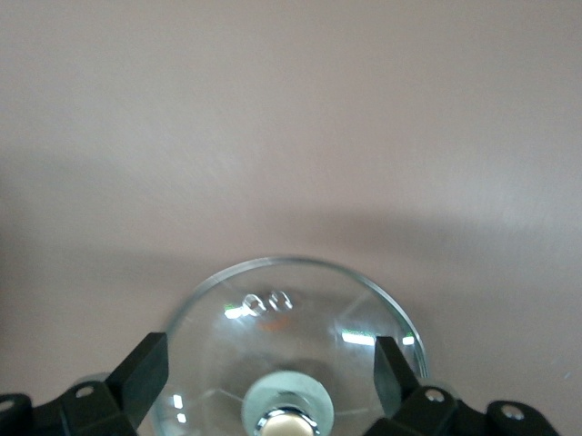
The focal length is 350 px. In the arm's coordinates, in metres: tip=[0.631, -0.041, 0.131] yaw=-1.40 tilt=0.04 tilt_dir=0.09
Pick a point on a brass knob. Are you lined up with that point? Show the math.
Brass knob: at (289, 422)
Spot straight below the gripper: (281, 287)
Gap right in the picture ≈ 0.006 m
Gap up in the picture ≈ -0.085 m
Picture right, in the arm's axes = (cos(yaw), sin(yaw)) = (cos(-1.40), sin(-1.40)) = (0.170, -0.985)
Picture up, in the arm's axes = (-sin(yaw), cos(yaw)) = (0.985, 0.170)
Move = gap right * picture right + gap up * picture up = 0.006 * (0.170, -0.985) + (-0.085) * (0.985, 0.170) = (-0.083, -0.020) m
Target = tip + move = (0.631, -0.041) + (-0.083, -0.020) = (0.548, -0.061) m
Length of the move = sqrt((-0.083)^2 + (-0.020)^2) = 0.085 m
Lined up (within 0.02 m)? 0.085 >= 0.02, so no
